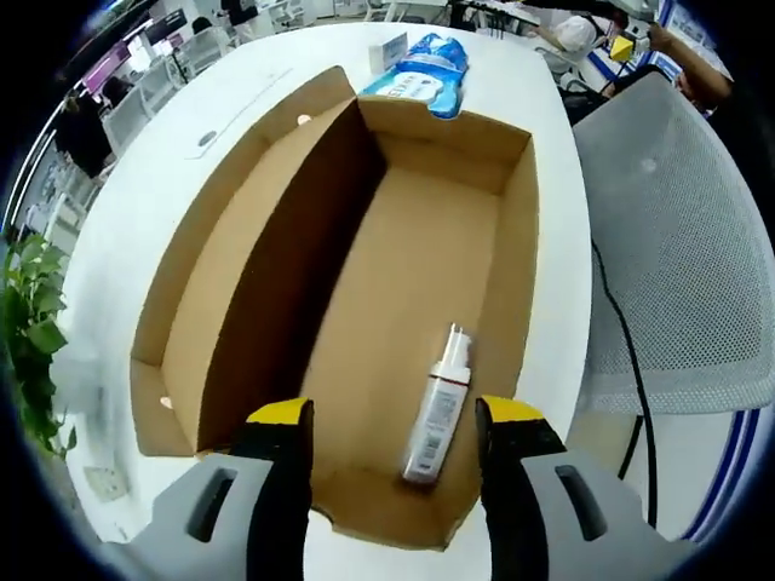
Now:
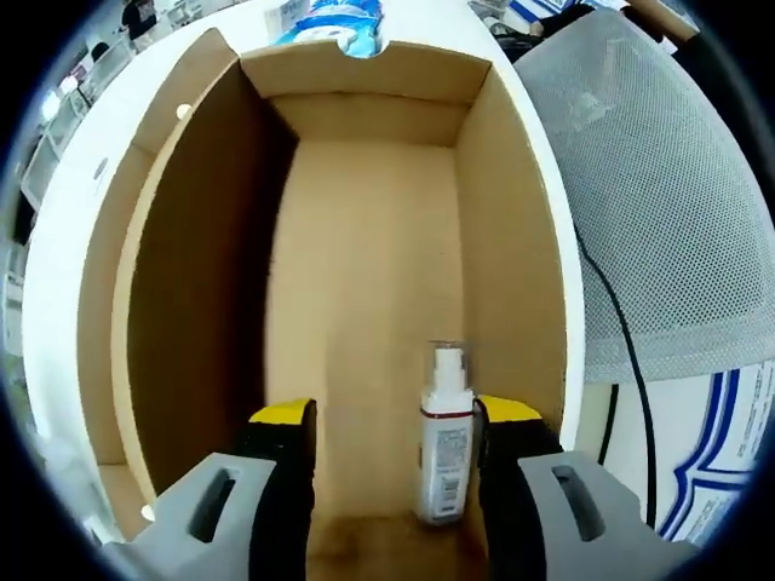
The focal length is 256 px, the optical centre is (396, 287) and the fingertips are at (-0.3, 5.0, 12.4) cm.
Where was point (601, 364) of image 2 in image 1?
[612, 394]
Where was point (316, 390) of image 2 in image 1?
[357, 359]
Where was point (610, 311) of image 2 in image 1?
[623, 344]
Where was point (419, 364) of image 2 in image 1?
[437, 346]
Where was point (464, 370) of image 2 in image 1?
[467, 353]
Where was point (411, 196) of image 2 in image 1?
[460, 227]
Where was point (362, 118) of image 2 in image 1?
[437, 161]
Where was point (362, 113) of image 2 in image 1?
[438, 156]
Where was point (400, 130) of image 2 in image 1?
[463, 174]
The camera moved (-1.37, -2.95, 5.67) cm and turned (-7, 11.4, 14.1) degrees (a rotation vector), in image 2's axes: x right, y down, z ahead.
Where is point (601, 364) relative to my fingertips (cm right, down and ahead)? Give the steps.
In image 1: (612, 394)
Lens distortion: significant, but it mostly cancels in the depth
With the camera's turn undone = (612, 394) rotated by (7, -11.4, -14.1) degrees = (545, 307)
Disparity in y = 307 - 364 = -57 px
Pixels from centre = 307 - 287 = 20 px
Depth = (focal length * move down - pixels from centre * move ahead) / disparity = (256 * (-2.95) - 20 * 5.67) / (-57) = (-755.2 - 113.4) / (-57) = -868.6 / (-57) = 15.2 cm
Right of the camera ~ 16.7 cm
Down from the camera ~ 6.3 cm
Offset = (right, down, depth) - fingertips = (16.7, 6.3, 15.2) - (-0.3, 5.0, 12.4) = (17.0, 1.3, 2.8) cm
Between the fingers? no
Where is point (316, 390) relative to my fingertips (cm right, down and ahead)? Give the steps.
In image 1: (357, 359)
Lens distortion: too large to triangulate
Depth ~ 13.8 cm
Right of the camera ~ -4.7 cm
Down from the camera ~ 6.1 cm
Offset = (right, down, depth) - fingertips = (-4.7, 6.1, 13.8) - (-0.3, 5.0, 12.4) = (-4.4, 1.1, 1.4) cm
Between the fingers? maybe
